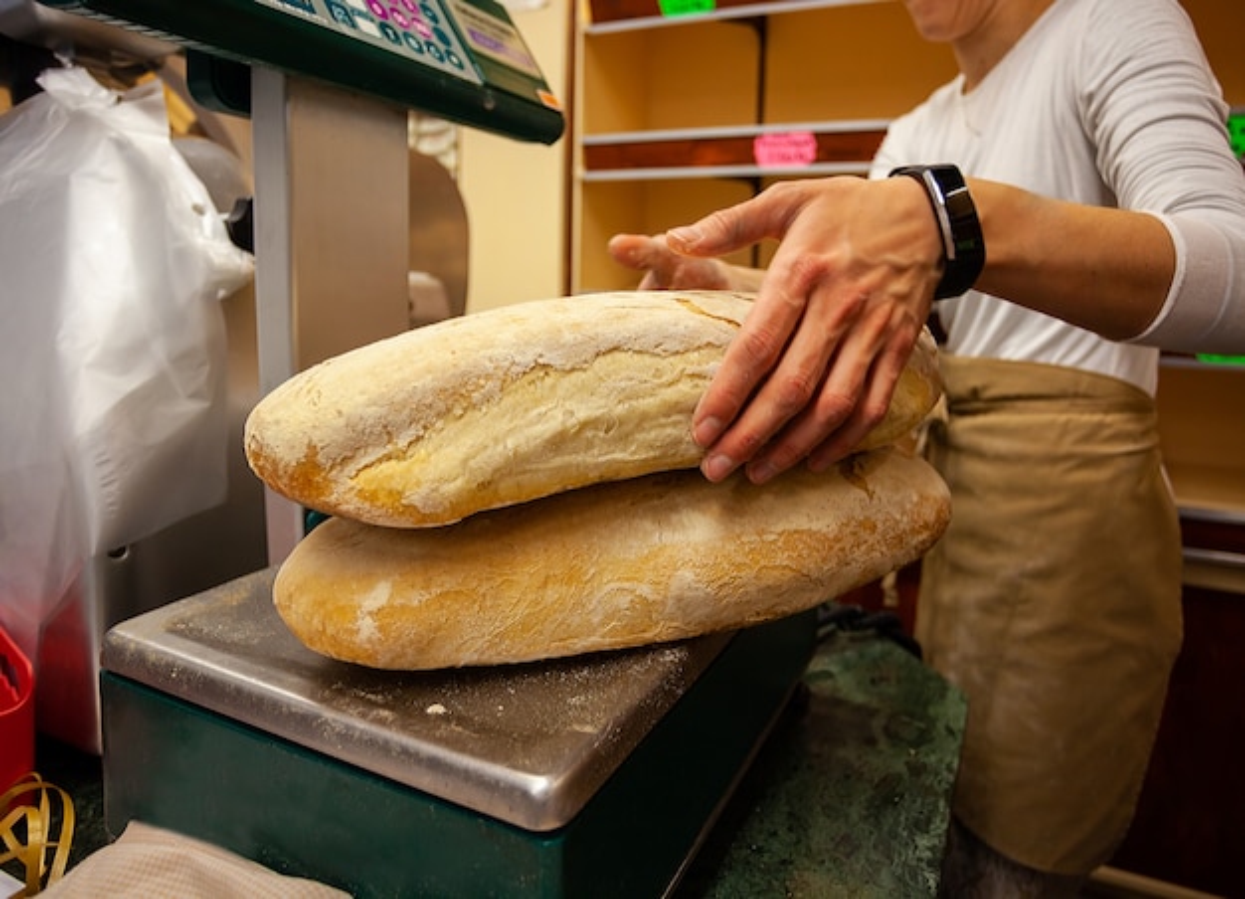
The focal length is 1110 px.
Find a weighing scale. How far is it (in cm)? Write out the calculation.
Position in the image: (436, 750)
Edges: (108, 738), (746, 762)
Size in the image = √((746 - 108)² + (762 - 738)²) = 638 px
Real size ≈ 32.4 cm
Depth = focal length · real size / size in the image = 1110 · 32.4 / 638 = 56.4 cm
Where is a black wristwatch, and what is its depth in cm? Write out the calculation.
Position in the image: (951, 225)
Edges: (935, 166), (969, 289)
Size in the image = √((969 - 935)² + (289 - 166)²) = 128 px
Real size ≈ 7.6 cm
Depth = focal length · real size / size in the image = 1110 · 7.6 / 128 = 65.9 cm
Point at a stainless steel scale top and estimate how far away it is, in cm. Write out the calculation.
Position in the image: (412, 713)
Edges: (102, 653), (639, 742)
Size in the image = √((639 - 102)² + (742 - 653)²) = 544 px
Real size ≈ 27.5 cm
Depth = focal length · real size / size in the image = 1110 · 27.5 / 544 = 56.1 cm
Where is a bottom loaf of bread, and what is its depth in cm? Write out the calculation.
Position in the image: (607, 567)
Edges: (279, 609), (947, 514)
Size in the image = √((947 - 279)² + (609 - 514)²) = 675 px
Real size ≈ 37.0 cm
Depth = focal length · real size / size in the image = 1110 · 37.0 / 675 = 60.8 cm
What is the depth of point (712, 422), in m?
0.596
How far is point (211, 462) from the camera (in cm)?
75.8
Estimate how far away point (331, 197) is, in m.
0.763
